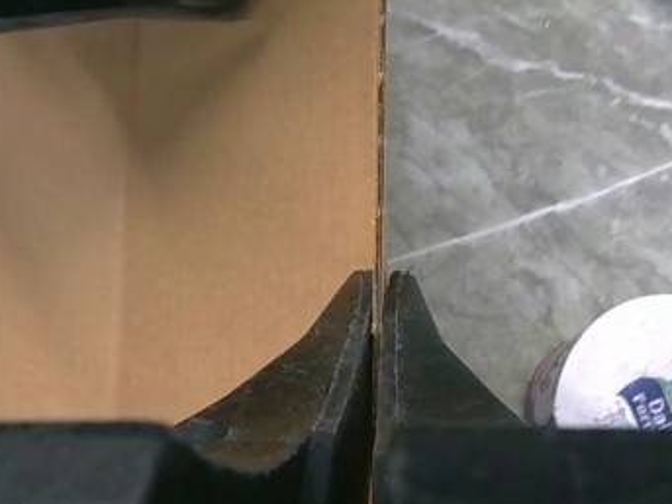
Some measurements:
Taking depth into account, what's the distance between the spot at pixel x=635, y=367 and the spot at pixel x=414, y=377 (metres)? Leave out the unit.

0.147

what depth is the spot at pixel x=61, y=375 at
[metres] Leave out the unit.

0.223

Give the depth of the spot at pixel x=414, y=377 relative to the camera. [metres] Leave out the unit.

0.093

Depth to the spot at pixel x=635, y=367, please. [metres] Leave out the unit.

0.217

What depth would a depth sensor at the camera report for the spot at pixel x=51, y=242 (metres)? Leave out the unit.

0.227

